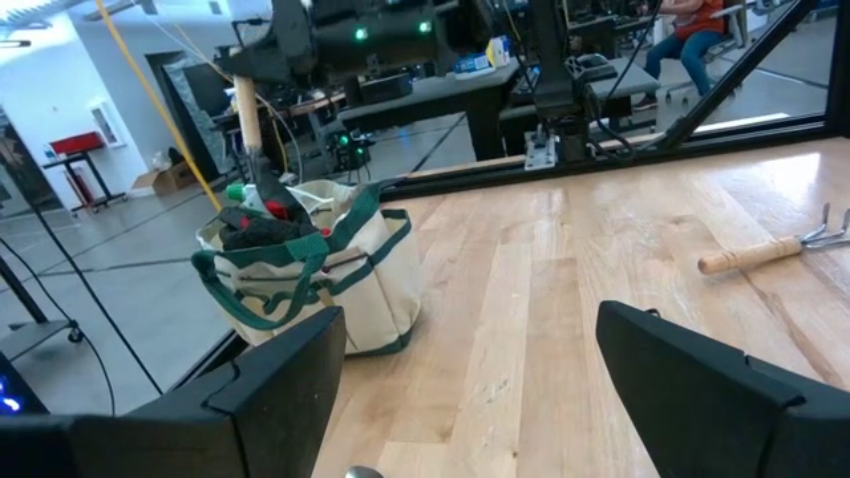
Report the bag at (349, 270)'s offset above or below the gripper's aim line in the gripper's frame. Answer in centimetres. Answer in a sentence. In the tool frame, the vertical correction needed to align with the bag at (349, 270) is 7.6 centimetres down.
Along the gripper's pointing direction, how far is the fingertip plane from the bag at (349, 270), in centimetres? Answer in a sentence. The along-axis distance from the fingertips to the bag at (349, 270) works out to 20.5 centimetres.
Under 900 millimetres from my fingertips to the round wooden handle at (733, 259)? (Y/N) Y
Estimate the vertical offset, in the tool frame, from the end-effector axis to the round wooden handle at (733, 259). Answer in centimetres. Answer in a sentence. The up/down move of the end effector in its own frame that lines it up with the round wooden handle at (733, 259) is 8.7 centimetres down.
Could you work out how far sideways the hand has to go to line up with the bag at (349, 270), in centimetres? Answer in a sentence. The side offset from the fingertips to the bag at (349, 270) works out to 7.1 centimetres to the left.
